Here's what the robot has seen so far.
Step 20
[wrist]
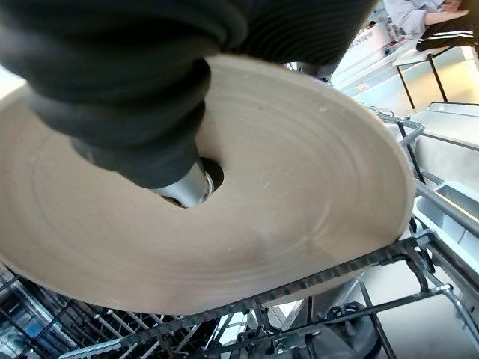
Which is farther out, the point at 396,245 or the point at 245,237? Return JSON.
{"result": "point at 245,237"}
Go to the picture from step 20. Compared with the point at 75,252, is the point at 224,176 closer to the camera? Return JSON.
{"result": true}
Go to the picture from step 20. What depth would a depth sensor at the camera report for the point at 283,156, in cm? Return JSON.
{"result_cm": 11.5}
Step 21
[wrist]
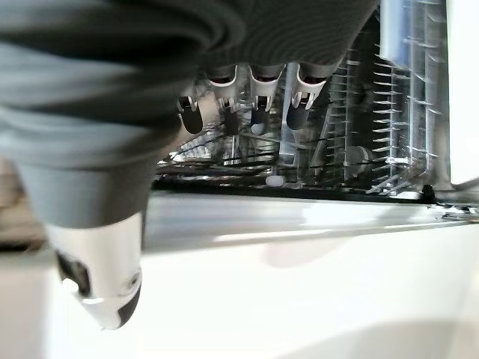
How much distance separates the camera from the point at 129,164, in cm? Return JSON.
{"result_cm": 6.3}
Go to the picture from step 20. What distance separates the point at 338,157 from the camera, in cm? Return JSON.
{"result_cm": 11.1}
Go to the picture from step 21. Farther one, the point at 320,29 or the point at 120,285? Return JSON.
{"result": "point at 120,285"}
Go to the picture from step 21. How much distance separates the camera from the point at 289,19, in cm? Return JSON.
{"result_cm": 6.2}
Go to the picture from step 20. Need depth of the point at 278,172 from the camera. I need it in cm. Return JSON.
{"result_cm": 12.5}
